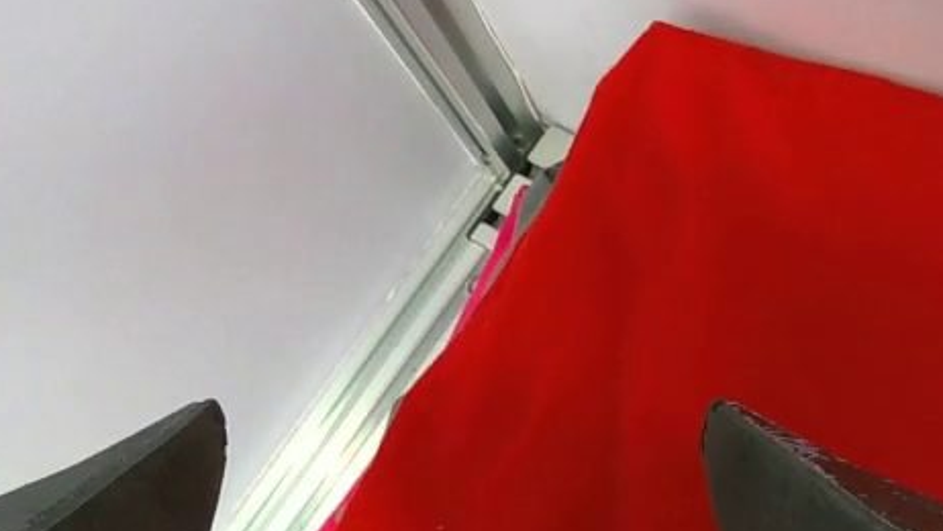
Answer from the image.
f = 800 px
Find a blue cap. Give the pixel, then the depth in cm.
I don't see any blue cap in this image.

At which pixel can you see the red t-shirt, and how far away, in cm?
[731, 335], 21 cm

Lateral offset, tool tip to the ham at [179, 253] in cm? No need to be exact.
I can't tell, because I don't see any ham.

